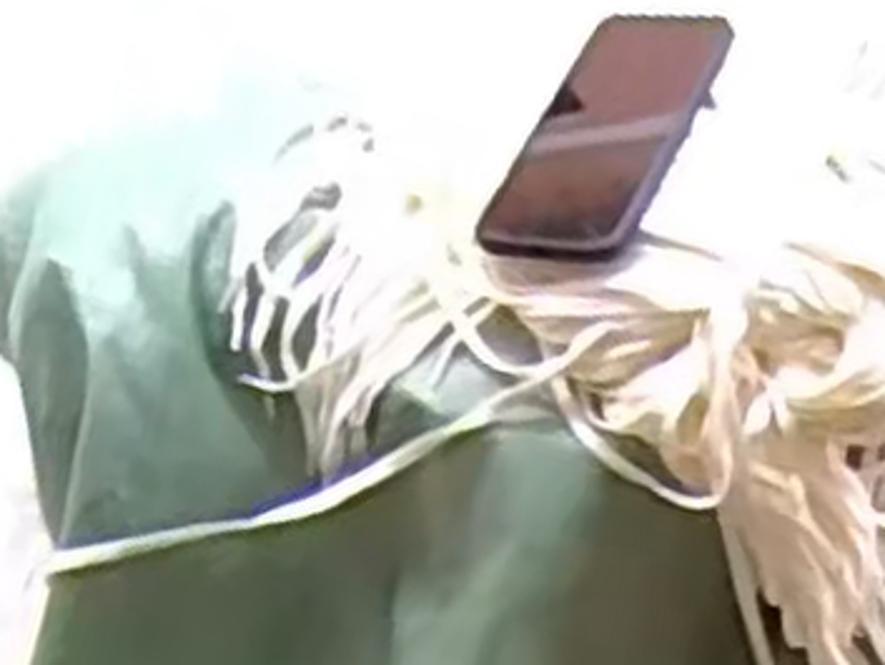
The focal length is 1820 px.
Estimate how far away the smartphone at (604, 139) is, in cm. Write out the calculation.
Opposite edges: (685, 14), (539, 257)
True size across the line of sight: about 14.0 cm
Size in pixels = sqrt((685 - 539)^2 + (257 - 14)^2) = 283 px
Depth = focal length * true size / size in pixels = 1820 * 14.0 / 283 = 90.0 cm
